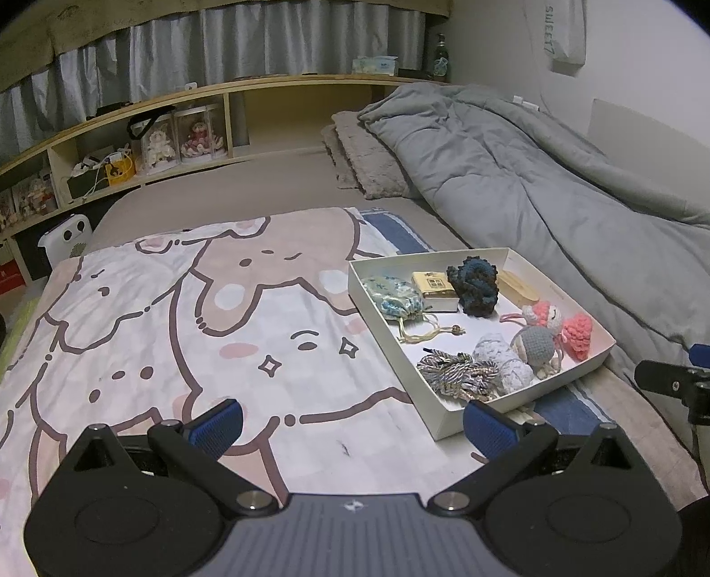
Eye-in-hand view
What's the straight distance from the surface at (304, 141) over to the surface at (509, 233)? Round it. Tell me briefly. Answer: Looks like 103 centimetres.
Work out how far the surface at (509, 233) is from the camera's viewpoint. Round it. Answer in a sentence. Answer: It's about 59 centimetres away.
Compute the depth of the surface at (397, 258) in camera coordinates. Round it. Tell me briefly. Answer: Roughly 50 centimetres.
